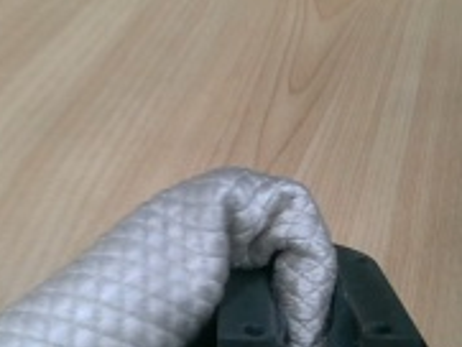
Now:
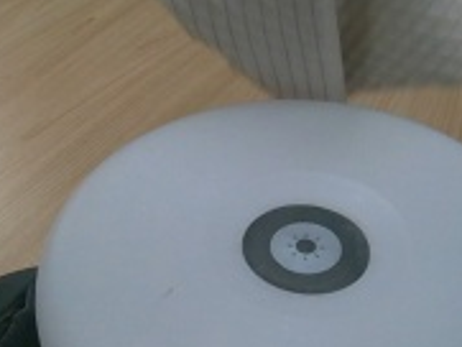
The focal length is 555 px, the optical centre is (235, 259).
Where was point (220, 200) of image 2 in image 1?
out of view
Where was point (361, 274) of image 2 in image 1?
out of view
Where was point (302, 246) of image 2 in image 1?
out of view
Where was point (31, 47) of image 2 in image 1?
out of view
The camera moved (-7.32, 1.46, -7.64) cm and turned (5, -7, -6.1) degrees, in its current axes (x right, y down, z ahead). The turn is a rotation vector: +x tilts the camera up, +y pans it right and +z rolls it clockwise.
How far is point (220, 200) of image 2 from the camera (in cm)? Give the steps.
Match in image 1: out of view, so can't triangulate
Depth ~ 7.5 cm
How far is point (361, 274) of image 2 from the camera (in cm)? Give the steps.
Match in image 1: out of view, so can't triangulate
Depth ~ 6.6 cm
